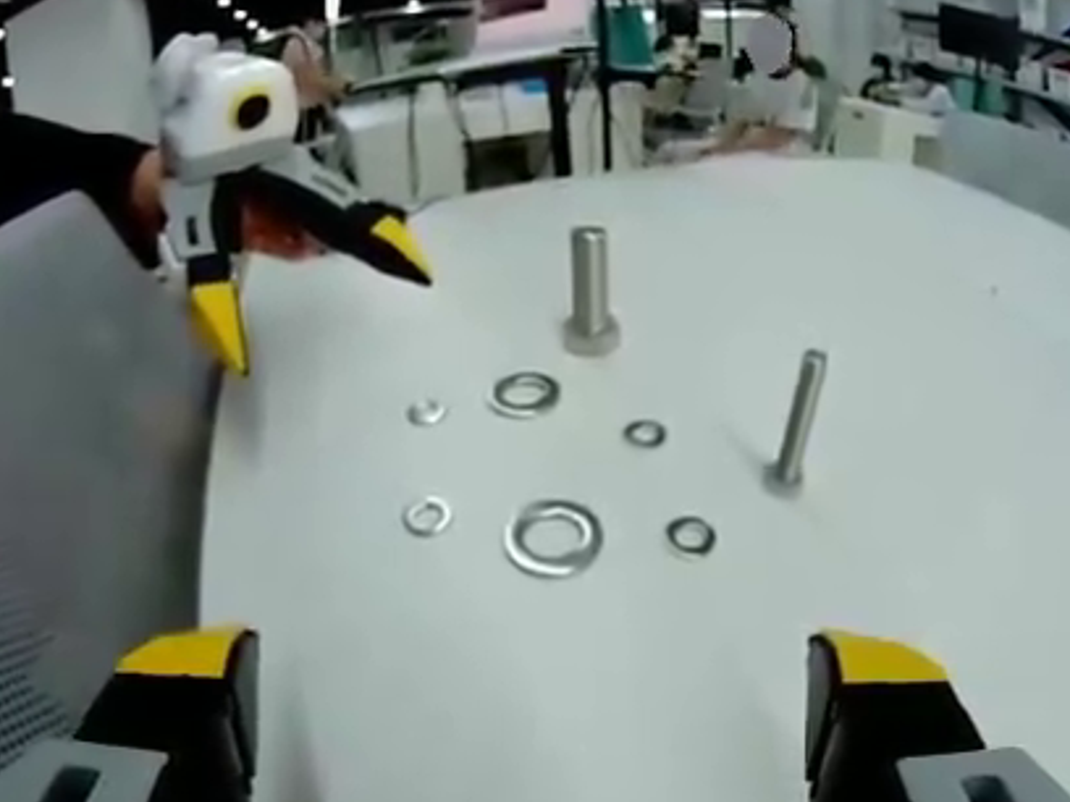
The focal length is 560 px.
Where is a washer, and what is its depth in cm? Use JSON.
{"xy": [552, 509], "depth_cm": 21.3}
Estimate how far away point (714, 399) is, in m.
0.26
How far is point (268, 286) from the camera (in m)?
0.46
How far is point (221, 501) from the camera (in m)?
0.23
